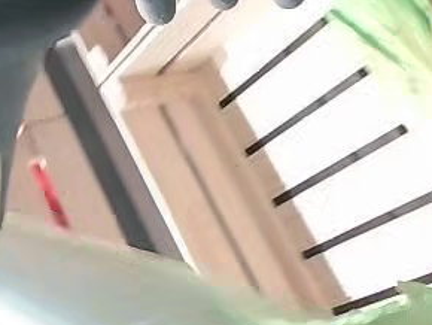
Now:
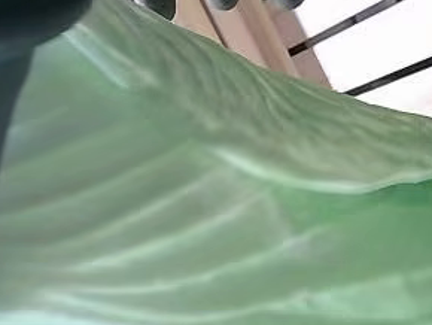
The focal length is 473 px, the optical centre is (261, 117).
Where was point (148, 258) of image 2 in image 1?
out of view
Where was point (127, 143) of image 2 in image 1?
out of view
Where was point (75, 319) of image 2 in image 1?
out of view
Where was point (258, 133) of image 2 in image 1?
out of view
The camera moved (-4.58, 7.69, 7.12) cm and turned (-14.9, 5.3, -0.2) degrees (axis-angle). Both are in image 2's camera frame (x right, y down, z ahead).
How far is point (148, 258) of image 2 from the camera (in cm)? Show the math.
Match in image 1: out of view, so can't triangulate
Estimated depth: about 9.9 cm
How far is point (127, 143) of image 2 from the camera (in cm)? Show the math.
Match in image 1: out of view, so can't triangulate
Estimated depth: about 9.2 cm
